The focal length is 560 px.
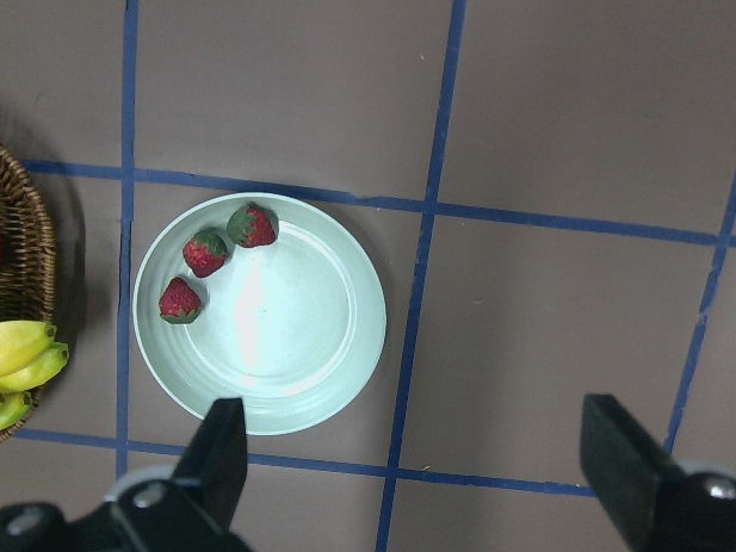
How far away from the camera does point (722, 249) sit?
1.455ft

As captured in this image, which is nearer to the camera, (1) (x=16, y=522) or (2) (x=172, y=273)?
(1) (x=16, y=522)

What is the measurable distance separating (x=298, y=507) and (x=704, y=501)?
45.0 cm

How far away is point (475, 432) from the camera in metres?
0.48

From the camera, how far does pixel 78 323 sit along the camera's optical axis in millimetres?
459

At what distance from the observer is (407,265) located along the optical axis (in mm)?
446

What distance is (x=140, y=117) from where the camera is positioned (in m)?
0.42

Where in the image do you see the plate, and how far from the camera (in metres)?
[303,335], 0.453 metres

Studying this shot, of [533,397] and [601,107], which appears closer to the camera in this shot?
[601,107]

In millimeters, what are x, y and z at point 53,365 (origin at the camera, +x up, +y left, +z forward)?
(-64, 225, 400)

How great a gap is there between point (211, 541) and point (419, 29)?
15.64 inches

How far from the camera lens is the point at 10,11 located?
40.6 cm

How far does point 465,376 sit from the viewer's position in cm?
46.8

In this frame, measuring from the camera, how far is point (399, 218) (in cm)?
43.8

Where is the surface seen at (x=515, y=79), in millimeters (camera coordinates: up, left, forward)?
(147, -110, 415)

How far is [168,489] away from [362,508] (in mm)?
429

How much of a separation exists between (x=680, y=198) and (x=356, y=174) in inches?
10.03

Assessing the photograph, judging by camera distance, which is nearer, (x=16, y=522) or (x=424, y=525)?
(x=16, y=522)
